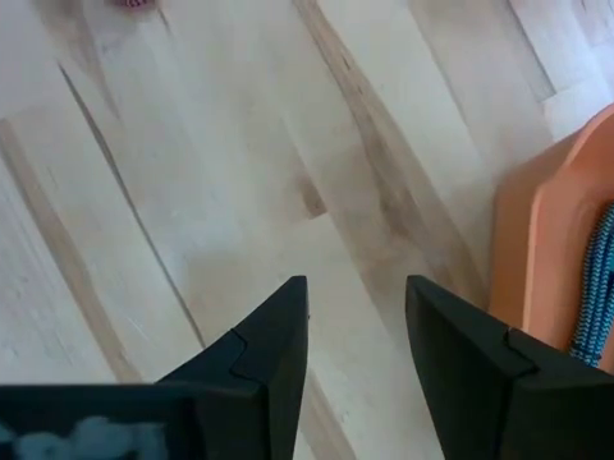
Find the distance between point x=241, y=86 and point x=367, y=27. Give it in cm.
roughly 7.4 cm

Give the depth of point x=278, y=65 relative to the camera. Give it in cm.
roughly 21.4 cm

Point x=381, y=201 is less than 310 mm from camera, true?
yes

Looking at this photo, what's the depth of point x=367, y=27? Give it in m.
roughly 0.217 m

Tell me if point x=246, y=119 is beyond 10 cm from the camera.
yes

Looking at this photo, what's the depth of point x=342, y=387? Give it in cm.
roughly 21.5 cm

